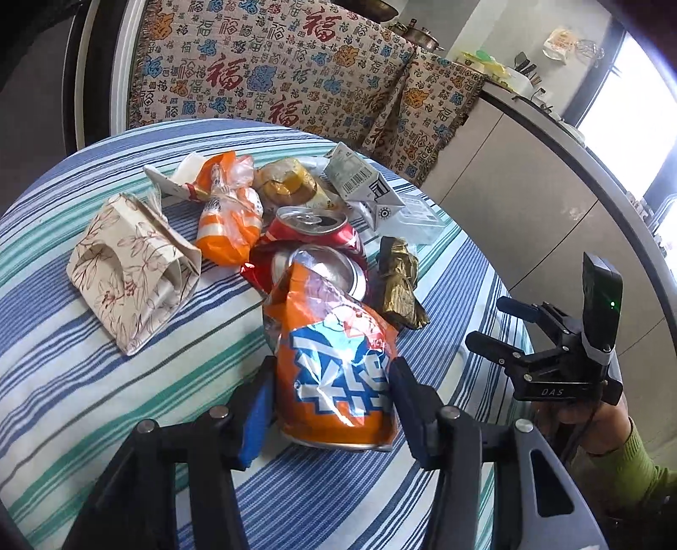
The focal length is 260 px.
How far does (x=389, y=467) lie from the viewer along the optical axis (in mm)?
131

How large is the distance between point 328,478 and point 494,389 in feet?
0.583

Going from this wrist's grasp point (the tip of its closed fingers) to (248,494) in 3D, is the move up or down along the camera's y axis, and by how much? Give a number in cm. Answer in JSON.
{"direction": "down", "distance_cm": 6.8}

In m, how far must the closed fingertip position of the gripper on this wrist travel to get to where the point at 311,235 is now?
0.079

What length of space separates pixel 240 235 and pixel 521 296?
883mm

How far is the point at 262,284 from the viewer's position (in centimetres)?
17.0

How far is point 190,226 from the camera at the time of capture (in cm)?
17.6

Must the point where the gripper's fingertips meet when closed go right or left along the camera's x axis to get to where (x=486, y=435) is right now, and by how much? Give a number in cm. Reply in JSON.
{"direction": "right", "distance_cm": 5.1}

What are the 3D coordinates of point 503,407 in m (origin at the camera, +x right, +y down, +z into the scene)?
(0.161, 0.111, 0.191)

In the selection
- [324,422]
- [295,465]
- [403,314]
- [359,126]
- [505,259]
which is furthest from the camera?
[359,126]

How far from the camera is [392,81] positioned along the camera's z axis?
30.73 inches

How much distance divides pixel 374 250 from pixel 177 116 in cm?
78.9

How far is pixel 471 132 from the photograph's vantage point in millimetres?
705

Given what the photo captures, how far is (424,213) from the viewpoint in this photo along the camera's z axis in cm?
28.2

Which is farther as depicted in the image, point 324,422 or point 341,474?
point 341,474

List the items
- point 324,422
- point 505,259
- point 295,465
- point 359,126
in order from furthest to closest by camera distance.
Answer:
point 359,126 > point 505,259 > point 295,465 > point 324,422

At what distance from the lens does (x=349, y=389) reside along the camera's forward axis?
0.099 metres

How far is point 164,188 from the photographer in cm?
16.2

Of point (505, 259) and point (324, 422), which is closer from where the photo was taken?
point (324, 422)

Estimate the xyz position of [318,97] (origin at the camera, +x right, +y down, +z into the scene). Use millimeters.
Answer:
(-55, -696, 748)

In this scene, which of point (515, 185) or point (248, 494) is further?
point (515, 185)

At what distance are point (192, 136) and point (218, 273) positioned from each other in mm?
251

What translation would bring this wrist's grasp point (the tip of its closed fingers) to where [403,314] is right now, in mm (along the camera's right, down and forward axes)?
(50, -18, 50)

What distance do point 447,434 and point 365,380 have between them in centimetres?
4.4

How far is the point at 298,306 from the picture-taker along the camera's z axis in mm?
112

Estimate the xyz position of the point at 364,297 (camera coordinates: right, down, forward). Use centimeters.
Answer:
(2.1, 0.5, 18.0)

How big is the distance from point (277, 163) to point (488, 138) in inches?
33.41
